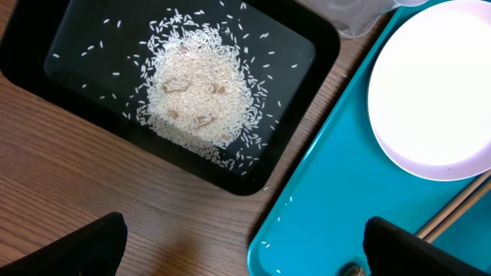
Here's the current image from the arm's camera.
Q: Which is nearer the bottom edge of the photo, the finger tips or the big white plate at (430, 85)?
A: the finger tips
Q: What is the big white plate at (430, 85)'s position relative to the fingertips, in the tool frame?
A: 20.2 centimetres right; 0.6 centimetres up; 19.8 centimetres forward
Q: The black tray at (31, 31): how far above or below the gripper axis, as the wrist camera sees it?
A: 6.1 centimetres up
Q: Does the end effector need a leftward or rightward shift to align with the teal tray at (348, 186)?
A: right
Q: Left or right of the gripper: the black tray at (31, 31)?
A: left
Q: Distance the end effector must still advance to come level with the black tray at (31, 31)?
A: 17.9 centimetres
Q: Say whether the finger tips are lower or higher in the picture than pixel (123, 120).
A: lower
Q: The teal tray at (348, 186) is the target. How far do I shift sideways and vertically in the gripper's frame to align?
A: 12.0 centimetres right; 10.6 centimetres down
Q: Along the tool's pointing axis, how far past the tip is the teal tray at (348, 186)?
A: 16.6 centimetres
